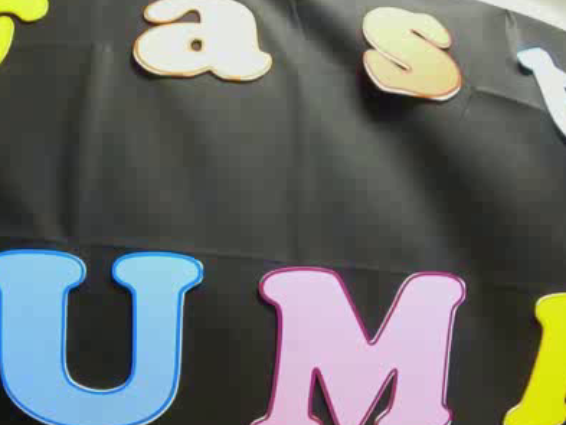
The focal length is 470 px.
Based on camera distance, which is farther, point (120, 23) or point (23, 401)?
point (120, 23)

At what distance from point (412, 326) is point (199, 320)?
13.77 inches

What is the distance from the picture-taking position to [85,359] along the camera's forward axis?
0.59 m

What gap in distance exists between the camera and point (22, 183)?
2.081ft

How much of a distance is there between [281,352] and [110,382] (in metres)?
0.27

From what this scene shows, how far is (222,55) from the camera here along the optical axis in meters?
0.78

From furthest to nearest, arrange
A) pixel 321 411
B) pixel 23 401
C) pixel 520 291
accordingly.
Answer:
pixel 520 291 → pixel 321 411 → pixel 23 401

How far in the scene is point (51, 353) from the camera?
1.909 feet

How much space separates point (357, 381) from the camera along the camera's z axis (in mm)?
686

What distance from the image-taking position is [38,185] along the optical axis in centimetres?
64.1

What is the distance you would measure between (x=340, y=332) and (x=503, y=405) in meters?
0.39

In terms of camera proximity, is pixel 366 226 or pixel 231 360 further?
pixel 366 226

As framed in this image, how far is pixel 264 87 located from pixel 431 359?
586 millimetres

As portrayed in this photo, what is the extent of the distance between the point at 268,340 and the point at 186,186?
0.970 ft

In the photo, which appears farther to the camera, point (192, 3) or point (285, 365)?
point (192, 3)

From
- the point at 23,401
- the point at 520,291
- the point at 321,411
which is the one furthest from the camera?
the point at 520,291

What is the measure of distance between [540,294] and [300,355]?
19.55 inches

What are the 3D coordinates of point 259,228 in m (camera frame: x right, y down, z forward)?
(-0.035, 0.027, 0.712)

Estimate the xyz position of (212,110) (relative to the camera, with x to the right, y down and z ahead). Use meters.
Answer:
(-0.108, -0.193, 0.741)

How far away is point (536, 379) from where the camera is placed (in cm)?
74.5

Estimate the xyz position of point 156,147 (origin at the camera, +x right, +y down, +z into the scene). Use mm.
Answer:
(-194, -120, 703)

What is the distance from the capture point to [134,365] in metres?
0.61

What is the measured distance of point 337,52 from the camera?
0.84m
